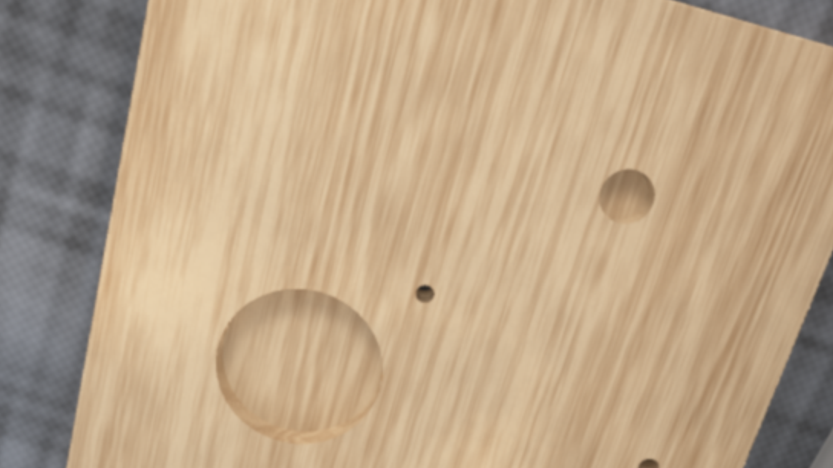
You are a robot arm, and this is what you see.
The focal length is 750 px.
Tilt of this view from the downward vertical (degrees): 13
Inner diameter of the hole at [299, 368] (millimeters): 38
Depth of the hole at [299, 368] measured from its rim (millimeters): 6
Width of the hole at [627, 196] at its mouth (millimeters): 12
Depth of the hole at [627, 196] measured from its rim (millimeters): 5
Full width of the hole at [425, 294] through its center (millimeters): 4
